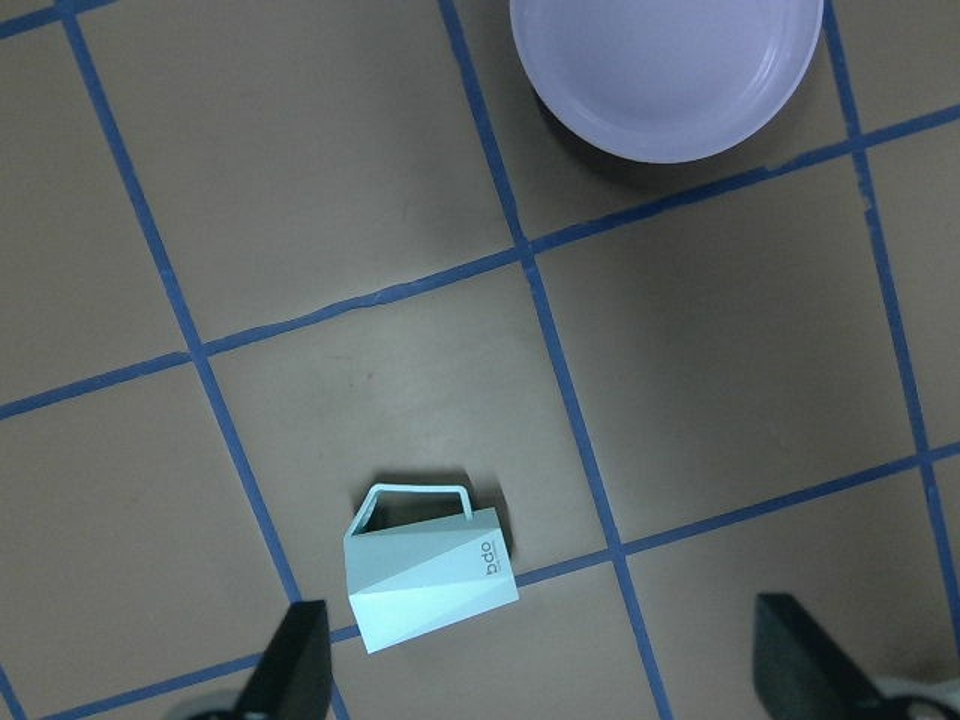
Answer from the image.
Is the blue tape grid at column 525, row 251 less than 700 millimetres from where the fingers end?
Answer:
yes
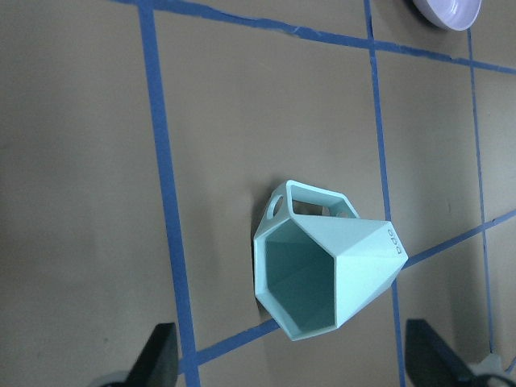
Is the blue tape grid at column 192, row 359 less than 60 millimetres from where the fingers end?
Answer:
no
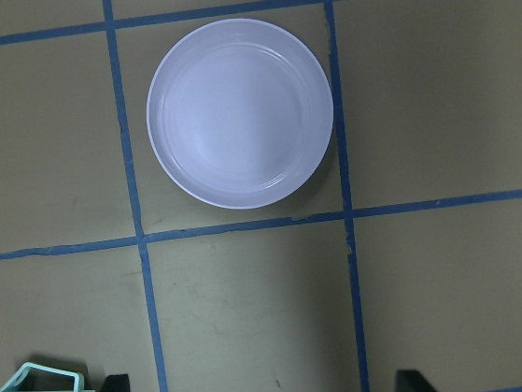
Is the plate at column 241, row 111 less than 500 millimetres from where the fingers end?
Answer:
yes
